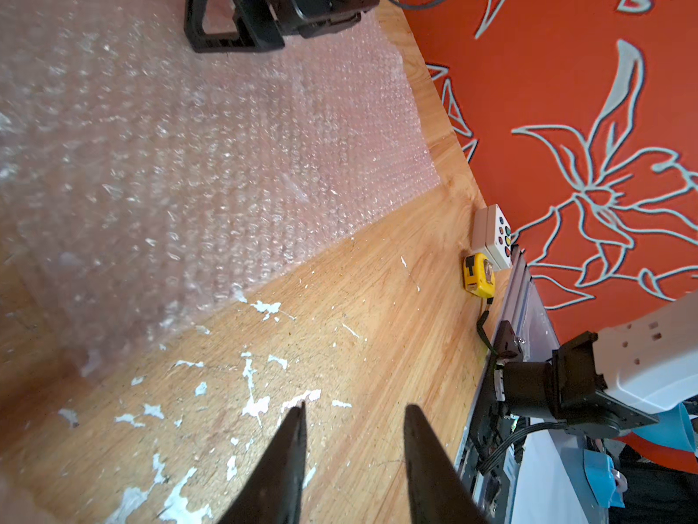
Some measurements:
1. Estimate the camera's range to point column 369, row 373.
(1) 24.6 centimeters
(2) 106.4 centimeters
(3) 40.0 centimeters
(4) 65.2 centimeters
1
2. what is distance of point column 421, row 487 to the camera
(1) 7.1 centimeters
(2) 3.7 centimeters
1
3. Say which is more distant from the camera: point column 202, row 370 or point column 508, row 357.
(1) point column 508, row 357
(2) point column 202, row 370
1
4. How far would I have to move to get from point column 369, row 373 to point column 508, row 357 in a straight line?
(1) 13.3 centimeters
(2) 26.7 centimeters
2
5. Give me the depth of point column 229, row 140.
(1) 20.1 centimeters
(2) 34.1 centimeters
1
